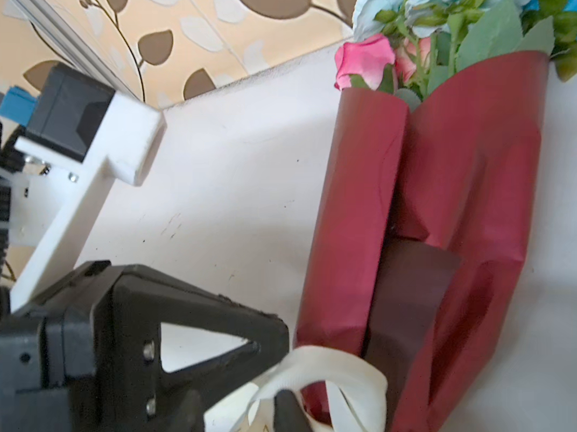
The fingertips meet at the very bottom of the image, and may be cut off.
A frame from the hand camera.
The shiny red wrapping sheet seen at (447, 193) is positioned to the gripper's right.
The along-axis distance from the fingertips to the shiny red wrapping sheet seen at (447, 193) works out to 0.109m.
